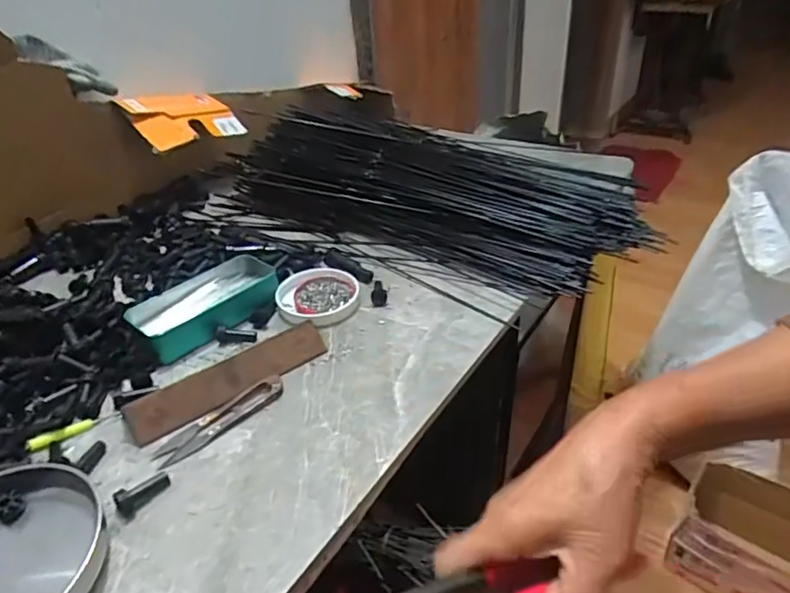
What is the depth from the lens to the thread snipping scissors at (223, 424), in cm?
46.5
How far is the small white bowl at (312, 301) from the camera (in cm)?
59.7
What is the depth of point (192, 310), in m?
0.569
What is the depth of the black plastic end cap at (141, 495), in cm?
40.5
